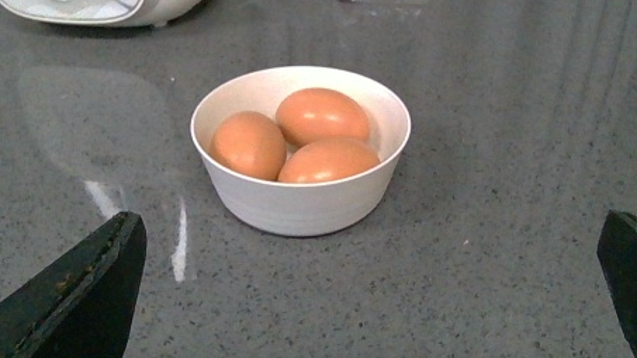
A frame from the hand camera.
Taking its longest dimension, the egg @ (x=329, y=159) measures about 2 inches.
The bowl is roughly 4 inches across.
